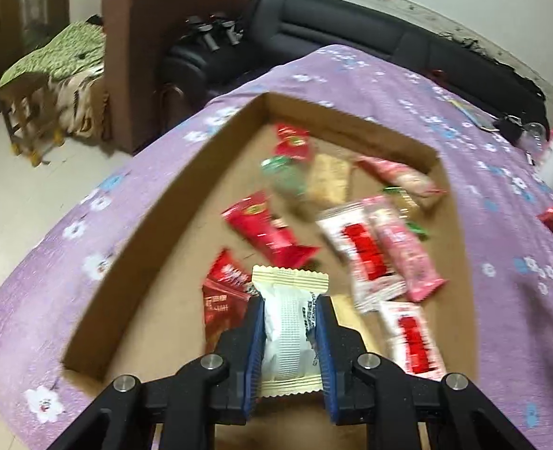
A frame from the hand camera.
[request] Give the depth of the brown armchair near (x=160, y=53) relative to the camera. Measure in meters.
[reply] 1.072
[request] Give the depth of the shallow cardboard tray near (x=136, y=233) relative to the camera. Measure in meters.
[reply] 0.146
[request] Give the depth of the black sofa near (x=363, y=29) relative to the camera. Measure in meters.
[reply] 1.203
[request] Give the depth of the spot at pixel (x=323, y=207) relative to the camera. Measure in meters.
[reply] 0.220
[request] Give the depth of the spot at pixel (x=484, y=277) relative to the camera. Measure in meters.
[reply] 0.221
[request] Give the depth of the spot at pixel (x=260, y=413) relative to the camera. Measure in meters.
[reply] 0.128
